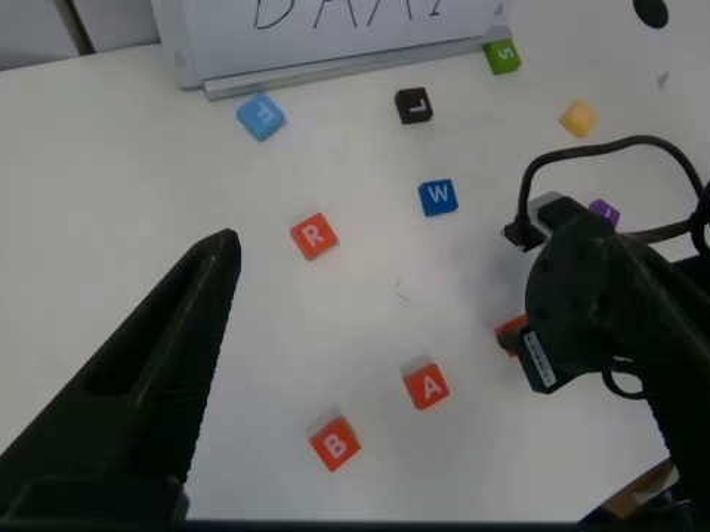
Operator: Can I get the width of the light blue block?
Robot: About 34 millimetres across.
Operator: Can you tell how far the light blue block is from the camera?
Robot: 413 millimetres, roughly.
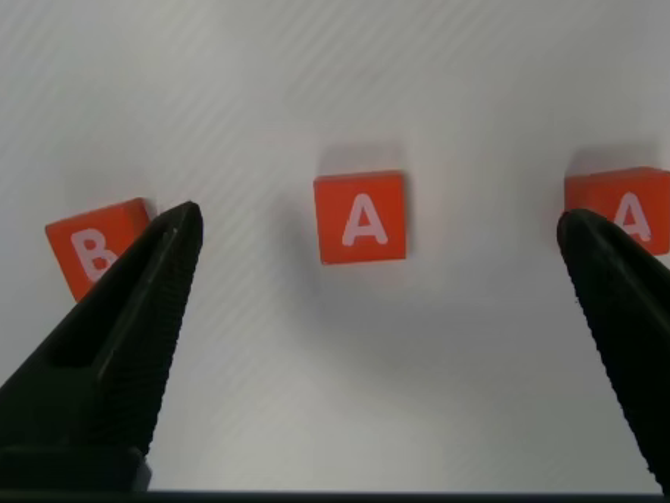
Operator: Can I get the width of the block?
Robot: About 30 millimetres across.
Operator: Can you tell how far the block is from the camera?
Robot: 160 millimetres, roughly.
